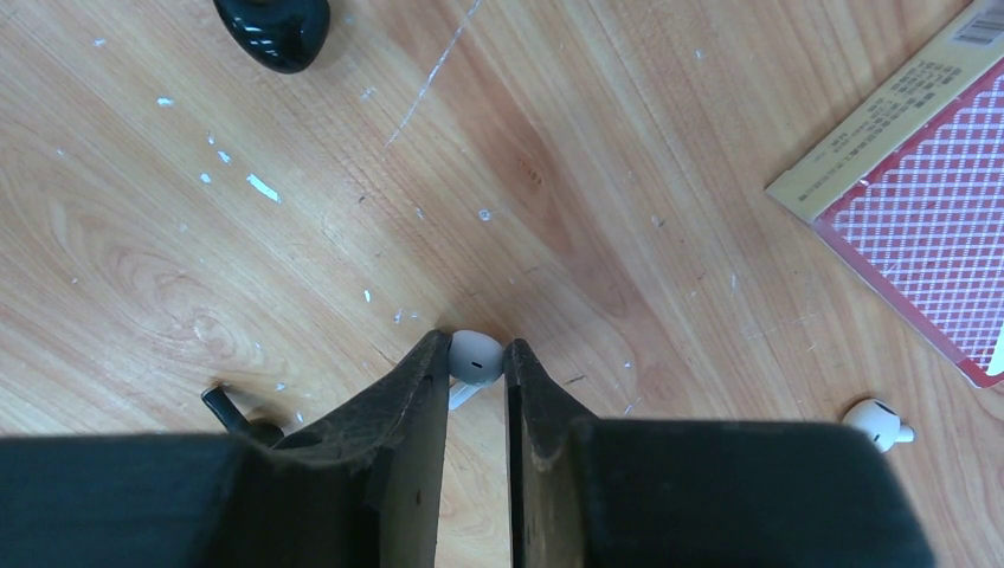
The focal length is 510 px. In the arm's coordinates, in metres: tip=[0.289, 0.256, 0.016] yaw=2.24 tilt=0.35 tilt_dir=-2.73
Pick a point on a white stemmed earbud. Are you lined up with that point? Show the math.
White stemmed earbud: pixel (869, 417)
Spot straight below the gripper: (476, 342)
Offset right in the picture ≈ 0.132 m
Offset up in the picture ≈ -0.038 m
Picture right, in the arm's axes = (cos(yaw), sin(yaw)) = (cos(2.24), sin(2.24)) = (-0.620, 0.784)
Picture up, in the arm's axes = (-sin(yaw), cos(yaw)) = (-0.784, -0.620)
Move = offset right · picture right + offset up · picture up = 0.132 · (-0.620, 0.784) + (-0.038) · (-0.784, -0.620) = (-0.052, 0.127) m
New position = tip + move = (0.289, 0.256) + (-0.052, 0.127) = (0.237, 0.383) m
Distance to move = √((-0.052)² + 0.127²) = 0.137 m
Lined up (within 0.02 m)? 0.137 ≥ 0.02, so no
